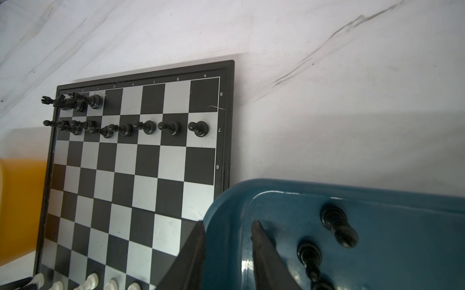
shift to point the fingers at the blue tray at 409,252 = Right by 14.0 cm; down by 4.1 cm.
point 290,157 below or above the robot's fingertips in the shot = Above.
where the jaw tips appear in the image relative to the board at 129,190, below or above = Below.
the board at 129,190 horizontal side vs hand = Left.
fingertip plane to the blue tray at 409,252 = 1.1 cm.
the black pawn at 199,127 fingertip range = 9.4 cm.
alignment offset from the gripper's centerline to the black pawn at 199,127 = Left by 2.5 cm; up by 2.3 cm.
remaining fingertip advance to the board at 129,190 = 9.2 cm.
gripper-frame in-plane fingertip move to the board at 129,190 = Left by 11.7 cm; down by 5.9 cm.
